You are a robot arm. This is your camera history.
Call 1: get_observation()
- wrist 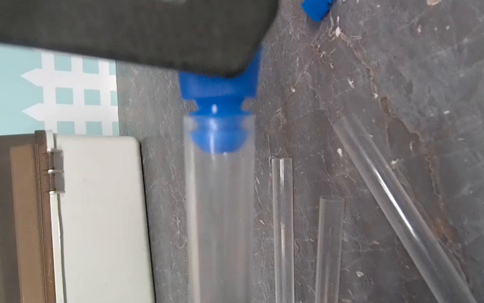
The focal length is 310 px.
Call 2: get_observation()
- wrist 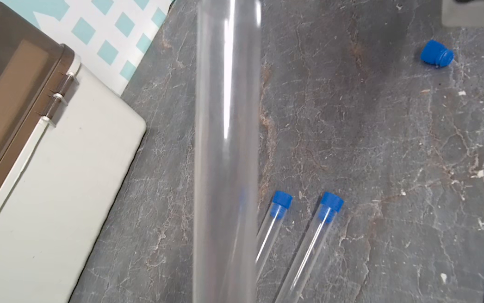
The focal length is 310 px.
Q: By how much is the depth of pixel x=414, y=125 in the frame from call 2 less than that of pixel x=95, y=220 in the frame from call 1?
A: 156 millimetres.
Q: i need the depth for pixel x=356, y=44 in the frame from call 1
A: 192 millimetres.
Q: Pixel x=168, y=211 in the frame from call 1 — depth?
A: 415 millimetres.
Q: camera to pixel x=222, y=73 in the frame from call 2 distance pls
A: 67 millimetres.
